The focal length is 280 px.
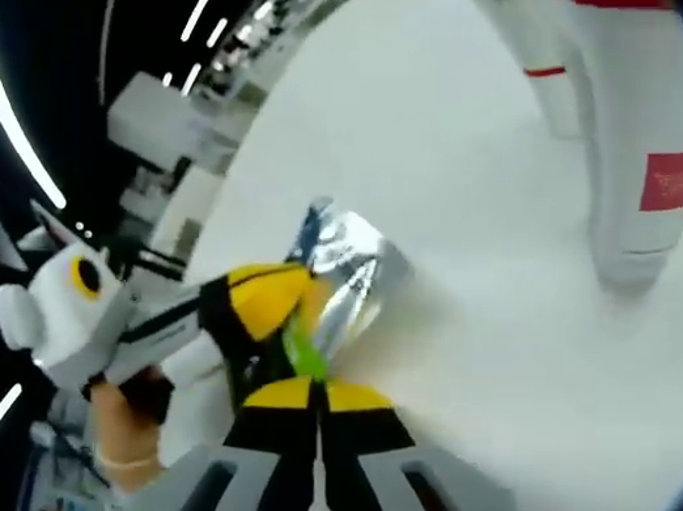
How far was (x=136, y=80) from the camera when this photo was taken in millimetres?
2717

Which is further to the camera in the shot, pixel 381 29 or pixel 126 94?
pixel 126 94

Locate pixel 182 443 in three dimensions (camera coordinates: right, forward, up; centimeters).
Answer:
(-17.7, 22.5, -21.7)

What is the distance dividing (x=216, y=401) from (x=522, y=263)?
0.245 m

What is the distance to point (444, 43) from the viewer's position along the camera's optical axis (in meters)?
0.166

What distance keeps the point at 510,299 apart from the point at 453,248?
34 mm

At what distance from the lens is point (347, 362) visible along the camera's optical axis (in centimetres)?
12.4

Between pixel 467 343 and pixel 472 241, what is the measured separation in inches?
1.60

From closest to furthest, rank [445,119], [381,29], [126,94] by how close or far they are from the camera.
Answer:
[445,119] → [381,29] → [126,94]

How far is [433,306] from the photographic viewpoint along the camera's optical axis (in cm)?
10.7

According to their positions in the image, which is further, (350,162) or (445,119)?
(350,162)

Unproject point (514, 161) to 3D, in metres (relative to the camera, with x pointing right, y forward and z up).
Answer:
(0.076, 0.100, 0.041)

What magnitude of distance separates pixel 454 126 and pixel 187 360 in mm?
193

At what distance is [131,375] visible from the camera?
0.113m

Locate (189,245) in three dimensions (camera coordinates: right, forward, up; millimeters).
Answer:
(-1018, 1668, 73)

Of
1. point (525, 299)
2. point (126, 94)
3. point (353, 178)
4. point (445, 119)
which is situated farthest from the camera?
point (126, 94)

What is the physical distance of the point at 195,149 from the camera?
11.448 ft

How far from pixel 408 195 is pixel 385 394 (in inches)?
3.80

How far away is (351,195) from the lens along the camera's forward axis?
0.176 meters

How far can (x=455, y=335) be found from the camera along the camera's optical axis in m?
0.095

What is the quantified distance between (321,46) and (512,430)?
0.642m

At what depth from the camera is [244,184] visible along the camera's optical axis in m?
0.386

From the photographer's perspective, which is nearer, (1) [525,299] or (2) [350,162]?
(1) [525,299]
